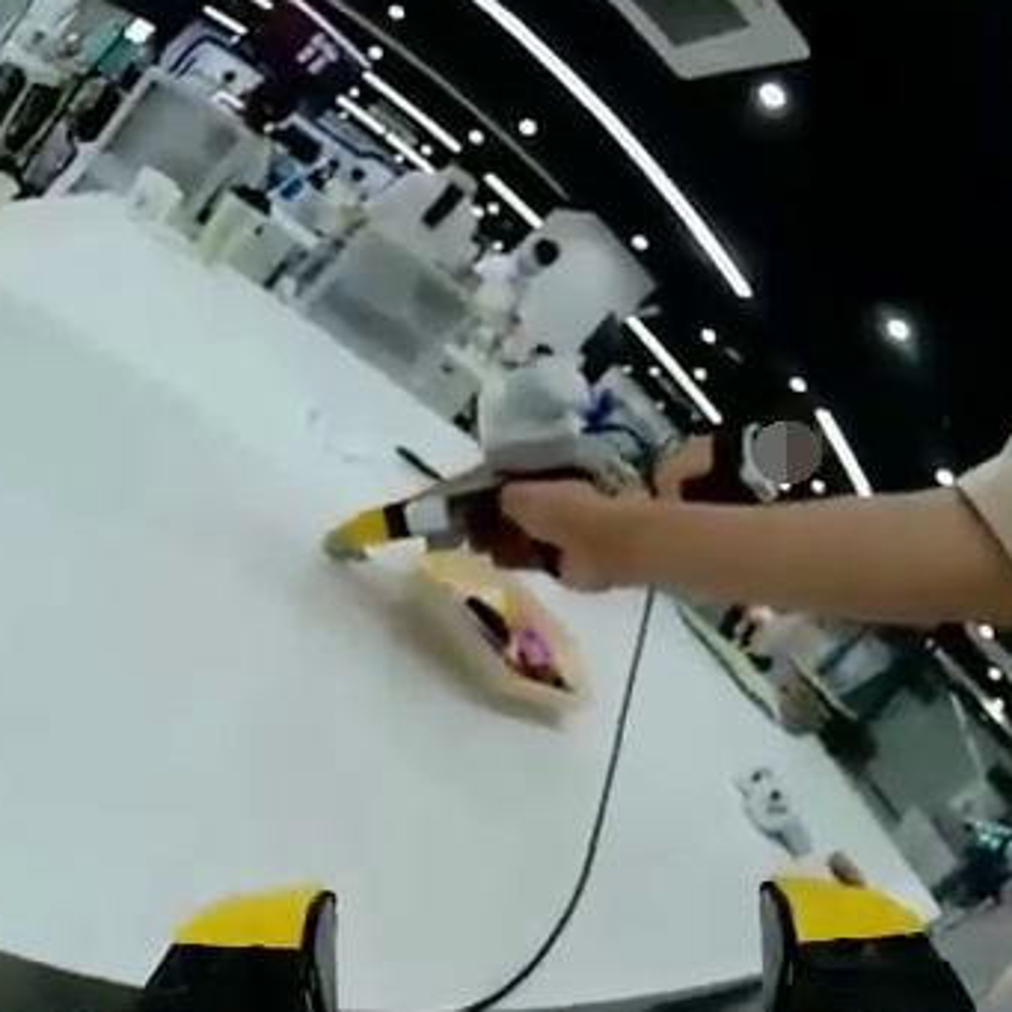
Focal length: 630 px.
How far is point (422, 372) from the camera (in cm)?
187.1
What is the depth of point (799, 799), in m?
1.041
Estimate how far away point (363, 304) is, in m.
1.683
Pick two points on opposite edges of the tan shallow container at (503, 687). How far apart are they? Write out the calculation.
Physical span: about 18.4 cm
Edges: (421, 560), (572, 711)
Span in the image = sqrt((572 - 421)^2 + (711 - 560)^2) = 214 px
